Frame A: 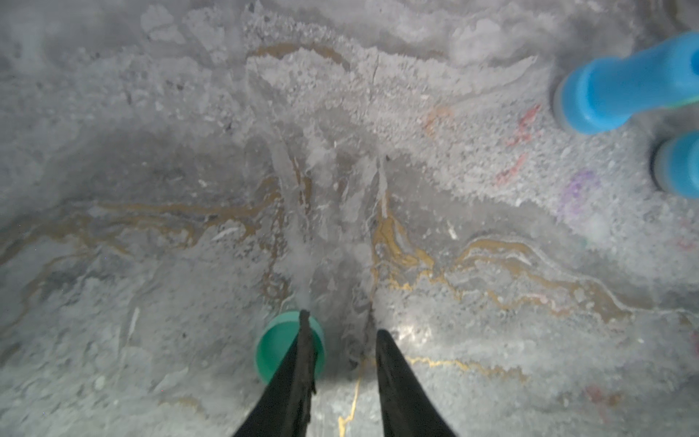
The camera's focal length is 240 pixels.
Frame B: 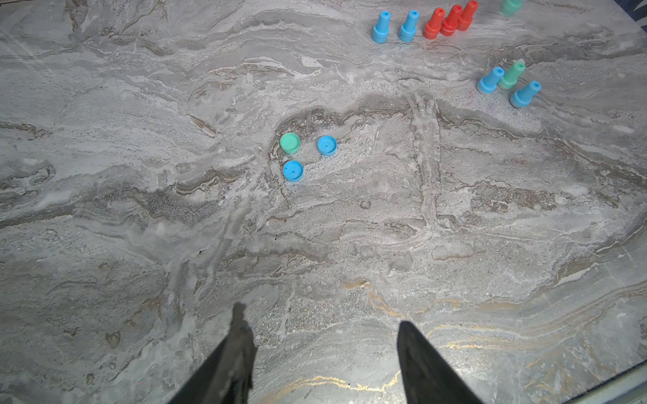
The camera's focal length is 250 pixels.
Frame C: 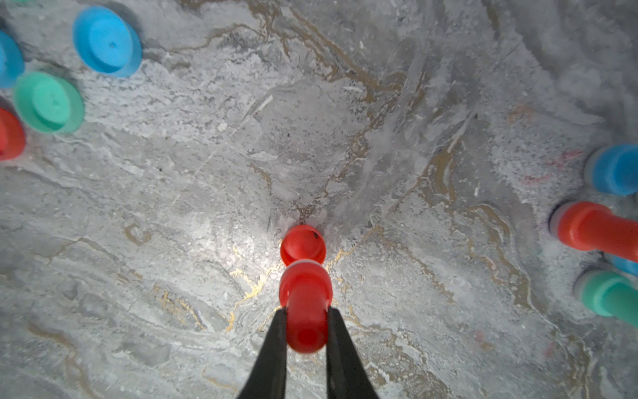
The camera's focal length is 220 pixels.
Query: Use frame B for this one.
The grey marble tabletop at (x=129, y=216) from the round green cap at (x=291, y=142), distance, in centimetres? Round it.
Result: About 21 centimeters
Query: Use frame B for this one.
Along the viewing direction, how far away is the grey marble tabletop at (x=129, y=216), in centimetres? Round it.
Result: About 30 centimeters
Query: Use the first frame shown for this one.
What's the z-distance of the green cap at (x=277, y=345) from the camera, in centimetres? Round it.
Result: About 9 centimeters
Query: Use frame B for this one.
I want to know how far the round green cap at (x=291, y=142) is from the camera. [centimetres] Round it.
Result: About 34 centimeters
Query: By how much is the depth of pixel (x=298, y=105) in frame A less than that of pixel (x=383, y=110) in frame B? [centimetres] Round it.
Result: 27 centimeters
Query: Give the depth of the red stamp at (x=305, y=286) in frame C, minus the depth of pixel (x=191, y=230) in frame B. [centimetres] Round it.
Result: -20 centimeters
